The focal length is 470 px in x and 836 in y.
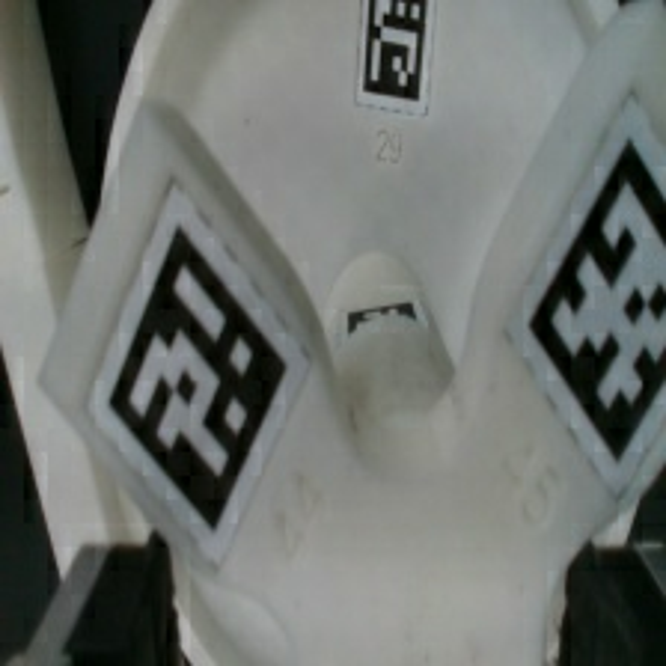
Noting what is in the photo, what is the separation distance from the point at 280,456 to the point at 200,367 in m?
0.014

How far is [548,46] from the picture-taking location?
0.549 feet

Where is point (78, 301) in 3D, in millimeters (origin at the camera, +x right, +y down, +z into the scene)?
(-38, -2, 69)

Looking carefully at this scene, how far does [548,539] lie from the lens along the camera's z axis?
74mm

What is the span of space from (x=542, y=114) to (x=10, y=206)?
183mm

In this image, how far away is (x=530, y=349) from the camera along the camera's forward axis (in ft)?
0.228

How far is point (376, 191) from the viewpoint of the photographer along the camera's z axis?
17.5cm

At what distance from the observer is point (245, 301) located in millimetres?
69

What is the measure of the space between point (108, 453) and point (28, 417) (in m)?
0.116

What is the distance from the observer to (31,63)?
160 millimetres

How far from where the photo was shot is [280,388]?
7.1 centimetres

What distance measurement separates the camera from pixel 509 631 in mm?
76

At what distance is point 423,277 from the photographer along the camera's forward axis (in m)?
0.180

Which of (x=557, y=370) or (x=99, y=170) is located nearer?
(x=557, y=370)

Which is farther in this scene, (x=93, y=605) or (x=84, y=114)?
(x=84, y=114)

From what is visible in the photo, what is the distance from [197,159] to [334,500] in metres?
0.036

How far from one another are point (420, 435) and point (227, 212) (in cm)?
3.7

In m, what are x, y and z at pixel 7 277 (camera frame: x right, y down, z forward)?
(-0.110, -0.009, 0.156)

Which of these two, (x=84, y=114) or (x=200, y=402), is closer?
(x=200, y=402)

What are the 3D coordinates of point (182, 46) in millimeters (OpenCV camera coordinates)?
(-52, -54, 160)

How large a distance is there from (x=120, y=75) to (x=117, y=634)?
0.139 meters
